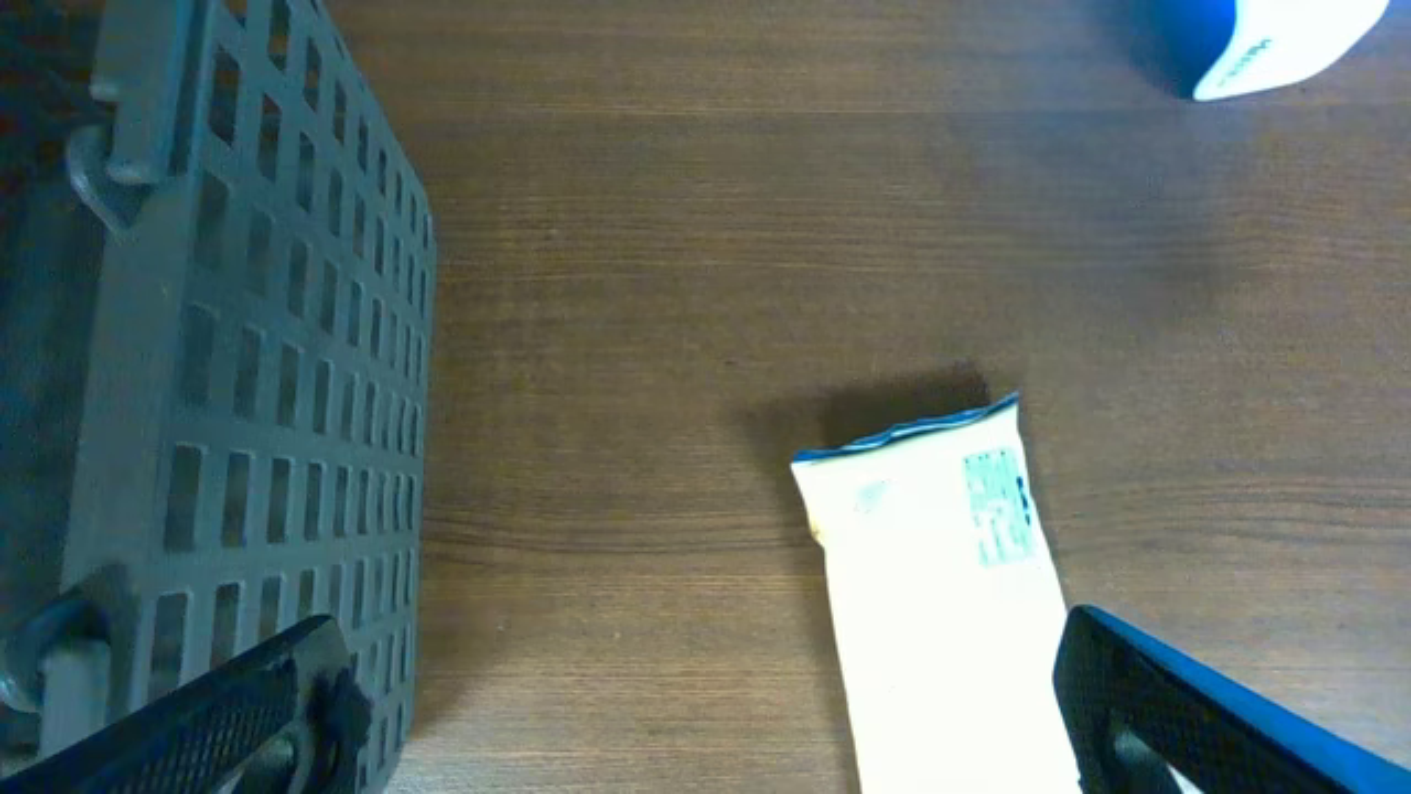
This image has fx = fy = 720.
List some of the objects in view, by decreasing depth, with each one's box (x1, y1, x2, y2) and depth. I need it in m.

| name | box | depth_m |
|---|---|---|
| white plastic packet | [791, 397, 1078, 794] | 0.375 |
| gray plastic basket | [60, 0, 434, 790] | 0.215 |

